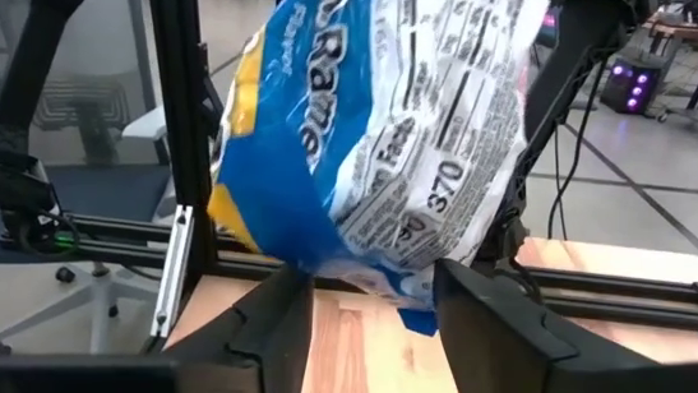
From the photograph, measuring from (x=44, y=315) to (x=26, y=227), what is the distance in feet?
3.635

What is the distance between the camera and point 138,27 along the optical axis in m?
1.248

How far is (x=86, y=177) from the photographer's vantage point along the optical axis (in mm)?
1330

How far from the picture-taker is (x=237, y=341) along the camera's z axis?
0.062 meters

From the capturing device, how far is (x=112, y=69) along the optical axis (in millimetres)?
1290

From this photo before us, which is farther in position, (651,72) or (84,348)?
(651,72)

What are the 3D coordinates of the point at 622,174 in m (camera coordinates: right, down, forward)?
(2.081, -0.169, 3.201)

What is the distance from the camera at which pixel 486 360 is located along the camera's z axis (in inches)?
2.99

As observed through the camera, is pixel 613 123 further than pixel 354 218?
Yes

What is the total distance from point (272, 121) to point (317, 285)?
18.80 inches

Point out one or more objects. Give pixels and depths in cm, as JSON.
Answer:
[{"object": "ramen packet", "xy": [375, 139], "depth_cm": 9.4}]

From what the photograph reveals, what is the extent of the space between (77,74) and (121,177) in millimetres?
344

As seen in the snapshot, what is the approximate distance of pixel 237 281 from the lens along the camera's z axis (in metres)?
0.546

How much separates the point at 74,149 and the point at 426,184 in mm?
1626

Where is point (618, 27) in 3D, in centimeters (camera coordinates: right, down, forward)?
(27.0, -16.9, 42.3)

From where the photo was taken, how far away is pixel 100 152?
55.90 inches

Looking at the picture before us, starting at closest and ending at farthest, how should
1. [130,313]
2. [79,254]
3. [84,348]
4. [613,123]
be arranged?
[79,254], [84,348], [130,313], [613,123]

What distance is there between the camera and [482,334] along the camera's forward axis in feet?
0.253
